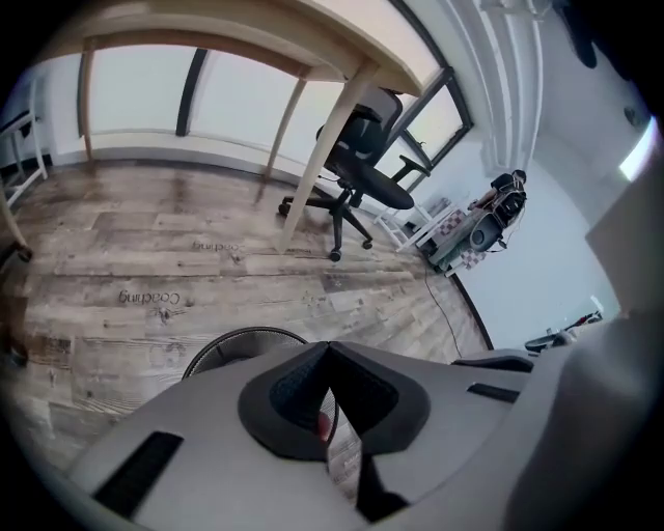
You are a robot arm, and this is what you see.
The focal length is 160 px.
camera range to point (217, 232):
0.545 m
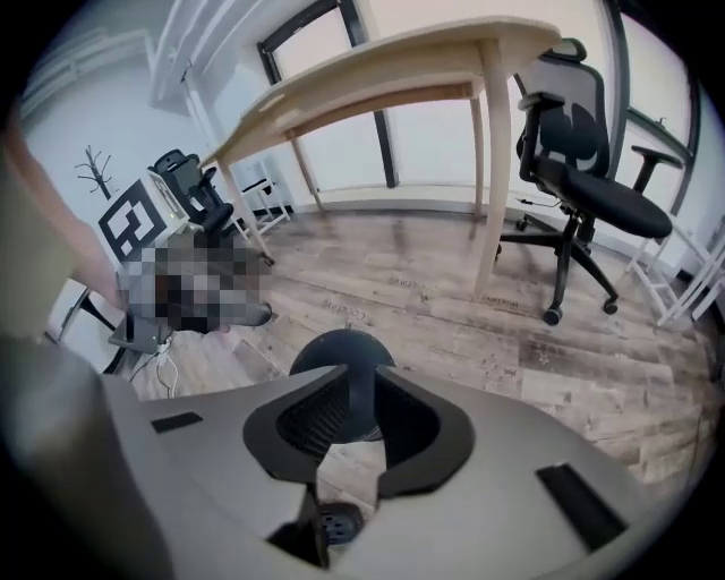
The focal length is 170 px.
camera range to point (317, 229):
1.226 m
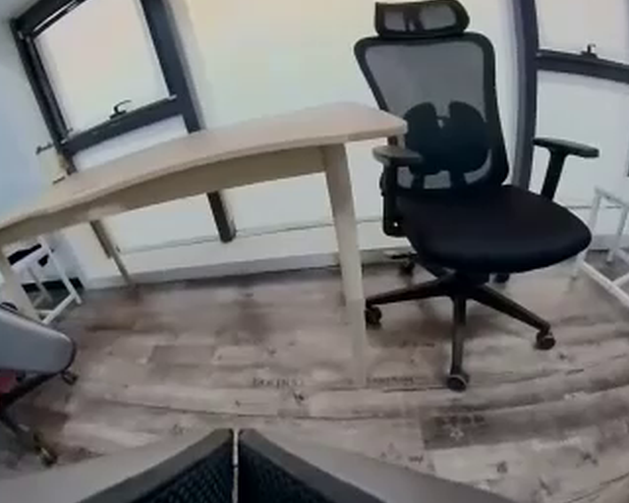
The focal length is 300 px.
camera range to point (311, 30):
1.211 m
